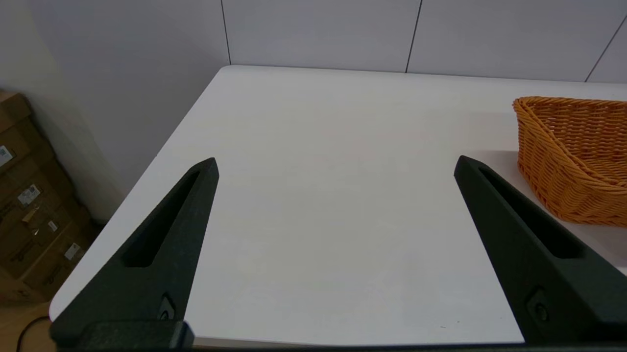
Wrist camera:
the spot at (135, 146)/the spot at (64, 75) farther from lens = The spot at (135, 146)
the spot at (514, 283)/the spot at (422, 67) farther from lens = The spot at (422, 67)
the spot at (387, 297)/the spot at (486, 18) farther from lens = The spot at (486, 18)
